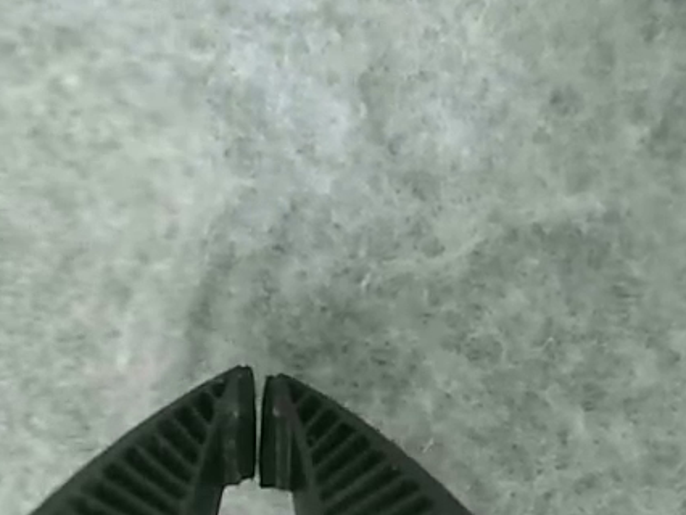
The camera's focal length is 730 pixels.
What's the camera depth reading for the surface at (648,333) in millimetres? Reply in plain English. -> Estimated at 137 millimeters.
Between the surface at (586,359) and the surface at (472,248), how far is it in millimetres? Reply in plain English. -> roughly 29 millimeters
What's the camera's distance to the surface at (472,248) in millimetres? Reply in plain English. -> Approximately 133 millimeters.
I'd like the distance from the camera to the surface at (124,403). (Unit: millimetres) Reply in plain English. -> 130 millimeters from the camera.
